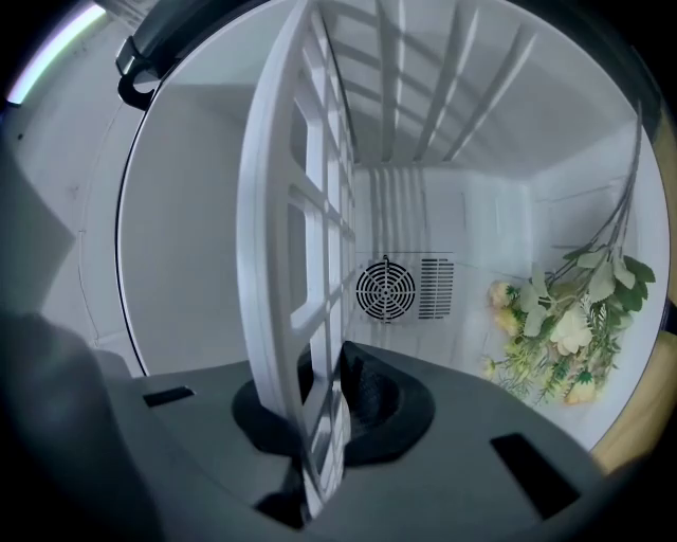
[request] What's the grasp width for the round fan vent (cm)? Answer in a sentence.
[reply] My estimate is 7.8 centimeters.
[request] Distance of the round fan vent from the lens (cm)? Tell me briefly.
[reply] 20.1 centimeters.
